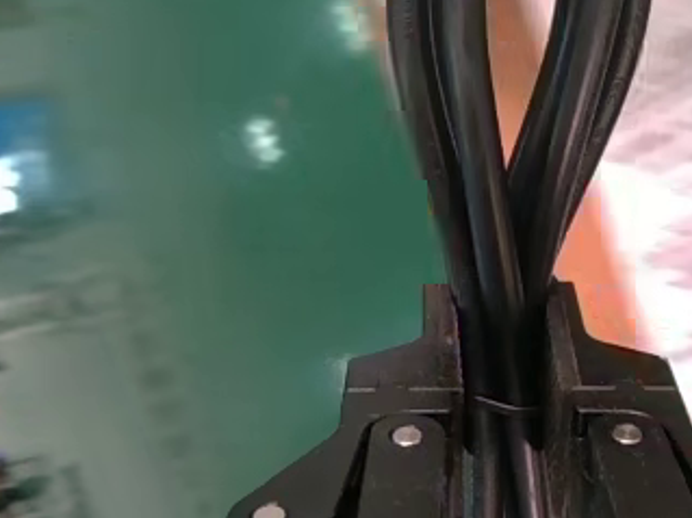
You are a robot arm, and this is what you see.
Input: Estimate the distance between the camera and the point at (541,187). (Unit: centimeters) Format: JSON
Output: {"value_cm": 15}
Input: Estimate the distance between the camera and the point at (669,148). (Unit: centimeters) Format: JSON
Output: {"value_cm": 28}
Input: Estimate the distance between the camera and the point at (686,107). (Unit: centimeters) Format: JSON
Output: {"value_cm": 27}
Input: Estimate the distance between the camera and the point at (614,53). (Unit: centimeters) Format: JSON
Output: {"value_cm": 15}
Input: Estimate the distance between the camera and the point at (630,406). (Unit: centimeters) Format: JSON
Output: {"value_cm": 13}
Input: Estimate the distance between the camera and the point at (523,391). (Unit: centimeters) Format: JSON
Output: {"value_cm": 15}
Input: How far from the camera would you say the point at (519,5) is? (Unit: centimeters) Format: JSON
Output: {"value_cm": 30}
